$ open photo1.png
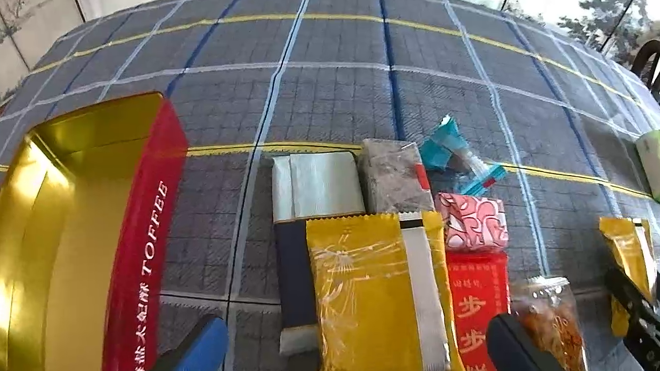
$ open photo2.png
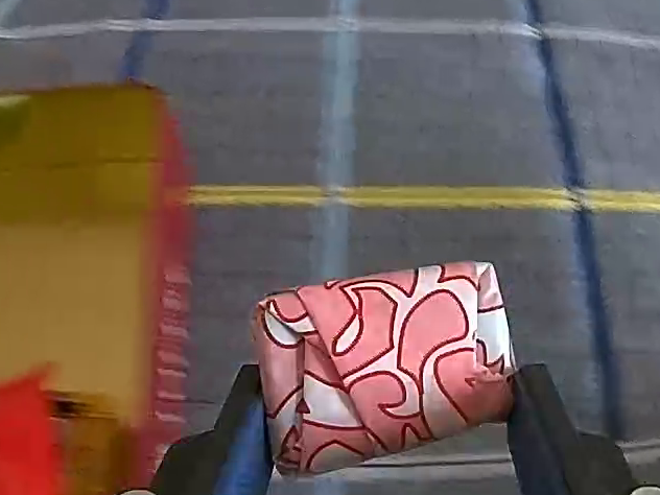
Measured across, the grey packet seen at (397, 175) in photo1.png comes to 39 millimetres.
